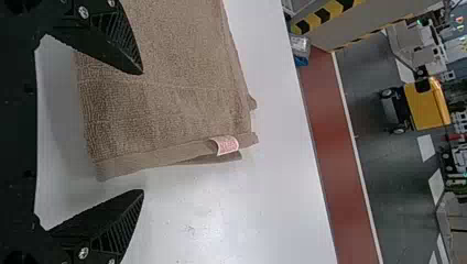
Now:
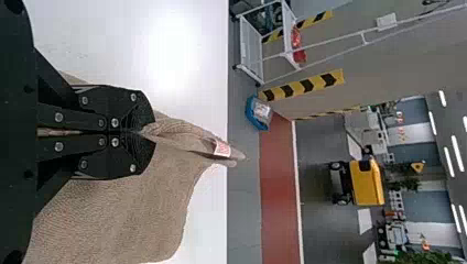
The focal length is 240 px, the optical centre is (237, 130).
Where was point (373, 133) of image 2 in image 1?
[427, 50]
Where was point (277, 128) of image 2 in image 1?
[317, 62]
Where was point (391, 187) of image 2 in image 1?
[453, 109]
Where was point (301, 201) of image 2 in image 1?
[355, 134]
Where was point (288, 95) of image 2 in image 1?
[324, 20]
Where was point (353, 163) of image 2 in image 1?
[407, 86]
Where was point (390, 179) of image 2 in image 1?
[451, 100]
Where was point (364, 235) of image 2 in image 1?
[427, 162]
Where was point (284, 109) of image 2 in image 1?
[322, 40]
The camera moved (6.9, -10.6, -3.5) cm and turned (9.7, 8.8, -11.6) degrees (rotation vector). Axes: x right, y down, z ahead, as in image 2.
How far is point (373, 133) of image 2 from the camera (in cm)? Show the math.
Match in image 1: (427, 50)
Lens distortion: small
Without the rotation = (427, 50) rotated by (-9.7, -8.8, 11.6) degrees = (376, 129)
Parallax in y = 129 - 133 = -4 px, too small to triangulate
Estimated depth ≈ 698.9 cm
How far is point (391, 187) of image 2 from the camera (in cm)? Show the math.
Match in image 1: (453, 109)
Lens distortion: small
Without the rotation = (453, 109) rotated by (-9.7, -8.8, 11.6) degrees = (392, 186)
Parallax in x = 392 - 391 = 1 px, too small to triangulate
Estimated depth ≈ 1169.9 cm
